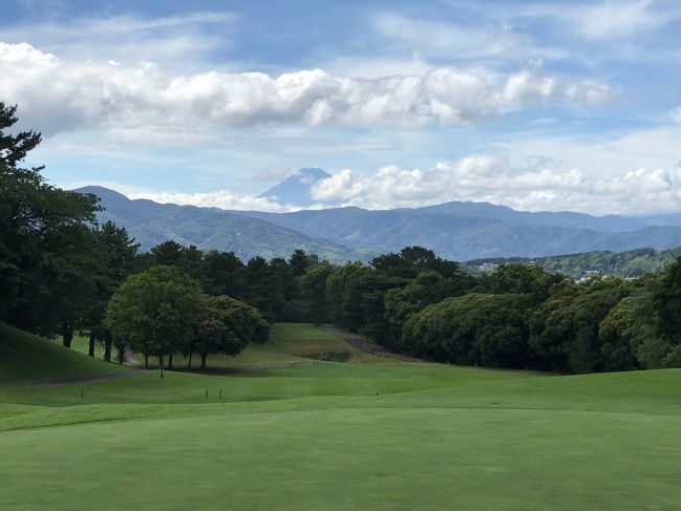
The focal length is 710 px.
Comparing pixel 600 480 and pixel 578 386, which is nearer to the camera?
pixel 600 480

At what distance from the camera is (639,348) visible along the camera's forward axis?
2367 inches

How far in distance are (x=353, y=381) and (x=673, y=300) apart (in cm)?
2463

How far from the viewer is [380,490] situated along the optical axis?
9391 mm

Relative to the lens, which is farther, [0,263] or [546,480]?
[0,263]

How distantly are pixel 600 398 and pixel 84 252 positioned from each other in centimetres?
3708

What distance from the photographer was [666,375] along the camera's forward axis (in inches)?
1191

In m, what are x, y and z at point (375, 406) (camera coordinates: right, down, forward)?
(1.17, 5.10, 24.14)

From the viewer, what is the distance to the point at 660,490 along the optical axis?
370 inches

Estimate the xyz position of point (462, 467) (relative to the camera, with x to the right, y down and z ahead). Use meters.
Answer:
(1.88, 3.28, 11.06)

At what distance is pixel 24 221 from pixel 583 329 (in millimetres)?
54732

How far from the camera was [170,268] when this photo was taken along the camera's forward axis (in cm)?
6893

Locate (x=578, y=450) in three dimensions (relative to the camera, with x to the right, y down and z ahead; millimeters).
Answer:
(4328, 3546, 12987)

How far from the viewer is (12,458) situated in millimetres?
12300

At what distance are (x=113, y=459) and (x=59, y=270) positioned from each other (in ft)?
121

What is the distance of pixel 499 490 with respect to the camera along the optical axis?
30.7 feet

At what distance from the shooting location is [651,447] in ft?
43.9

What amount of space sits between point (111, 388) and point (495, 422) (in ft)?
117

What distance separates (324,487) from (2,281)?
4150 centimetres

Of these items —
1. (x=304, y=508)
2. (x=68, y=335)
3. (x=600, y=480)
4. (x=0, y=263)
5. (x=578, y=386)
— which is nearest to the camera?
(x=304, y=508)

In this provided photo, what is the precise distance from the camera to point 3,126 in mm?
58074

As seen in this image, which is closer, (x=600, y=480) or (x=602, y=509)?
(x=602, y=509)

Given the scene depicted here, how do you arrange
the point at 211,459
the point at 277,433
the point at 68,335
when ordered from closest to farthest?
the point at 211,459 < the point at 277,433 < the point at 68,335
